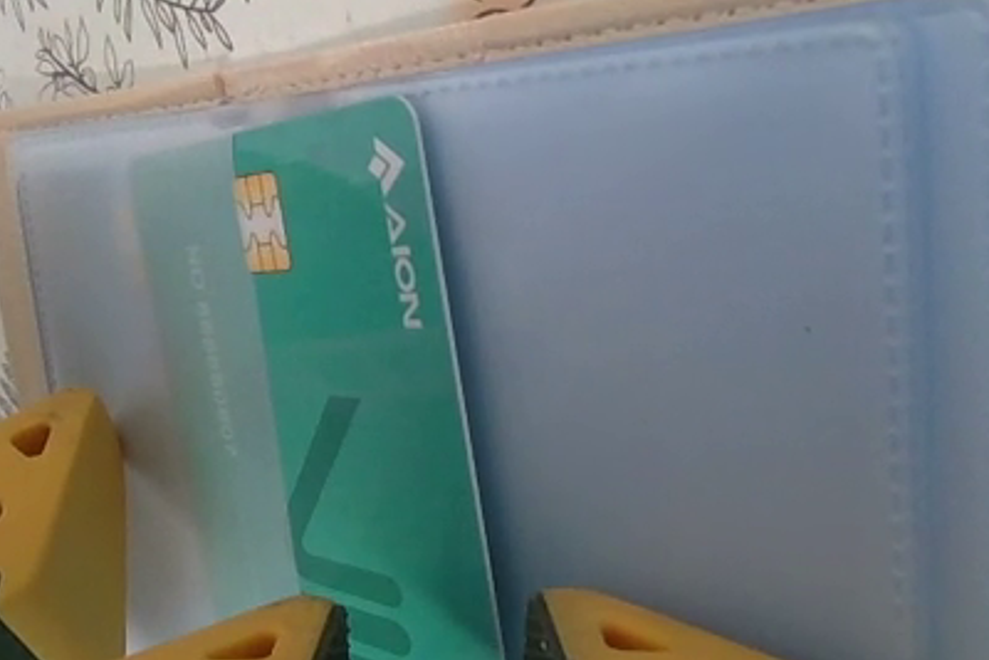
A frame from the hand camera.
To bring the teal credit card seen at (357, 438) to the card holder seen at (703, 339), should the robot move it toward the left or the right side of the image?
Right
If the gripper has to get closer to the card holder seen at (703, 339), which way should it move vertically in the image, down or up?
Up
Is 0.4in of forward travel too little to carry the fingertips to the point where they line up with the teal credit card seen at (357, 438)?
Yes
